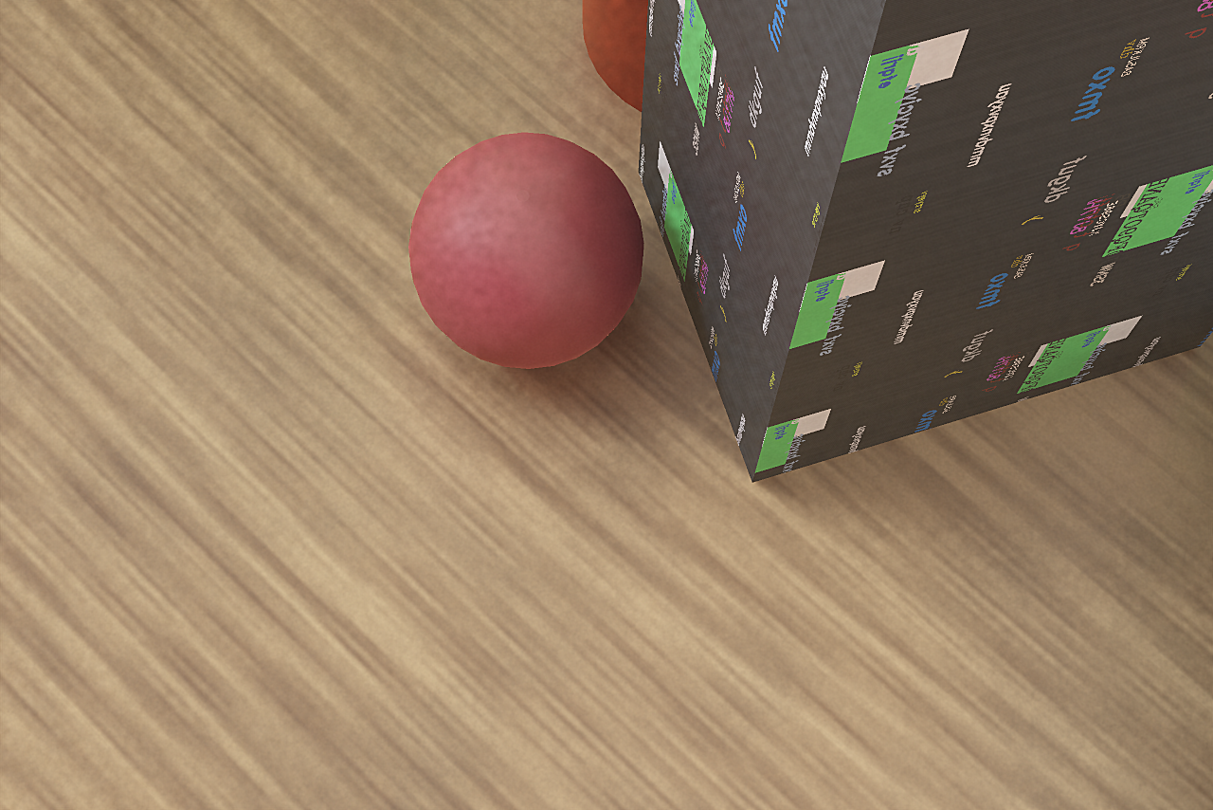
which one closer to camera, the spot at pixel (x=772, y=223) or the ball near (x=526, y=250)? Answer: The spot at pixel (x=772, y=223).
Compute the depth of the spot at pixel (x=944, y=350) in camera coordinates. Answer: 27.3 cm.
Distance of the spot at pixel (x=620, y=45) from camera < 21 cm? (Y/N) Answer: N.
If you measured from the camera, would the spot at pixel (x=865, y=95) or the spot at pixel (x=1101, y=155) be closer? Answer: The spot at pixel (x=865, y=95).
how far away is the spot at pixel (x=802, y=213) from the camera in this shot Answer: 22.3 cm.
